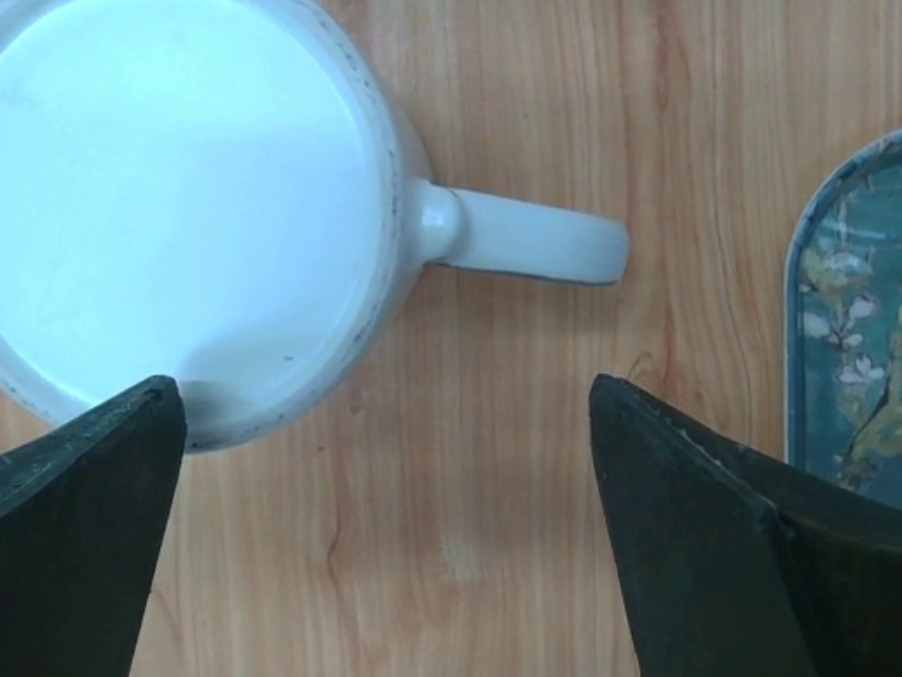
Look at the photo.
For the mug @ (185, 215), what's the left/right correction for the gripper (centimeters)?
Something like 3.3 centimeters left.

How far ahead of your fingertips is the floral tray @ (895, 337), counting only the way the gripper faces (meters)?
Something like 0.062 meters.

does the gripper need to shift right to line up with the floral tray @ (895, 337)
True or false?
true

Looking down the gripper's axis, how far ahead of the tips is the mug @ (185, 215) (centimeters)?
That'd be 2.6 centimeters.

